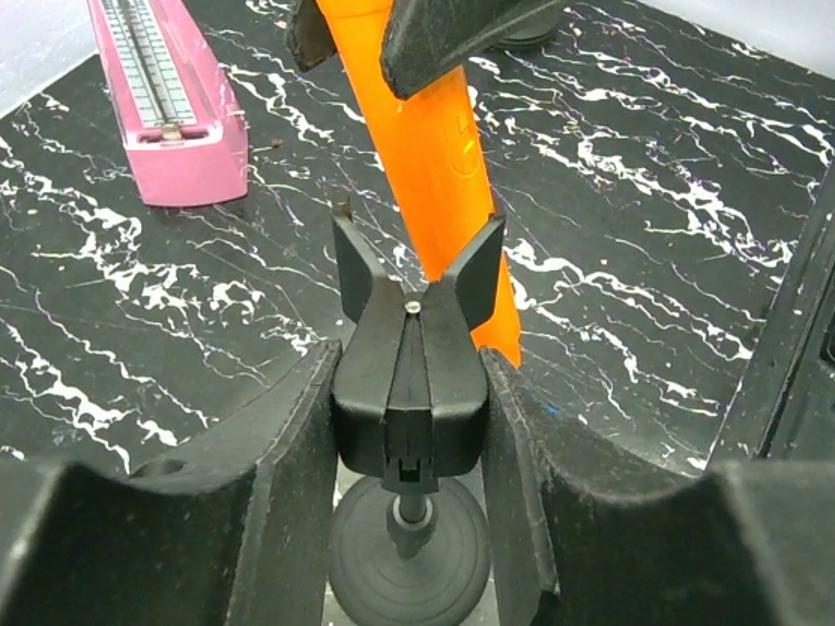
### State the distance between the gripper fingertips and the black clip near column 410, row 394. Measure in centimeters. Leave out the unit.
2.8

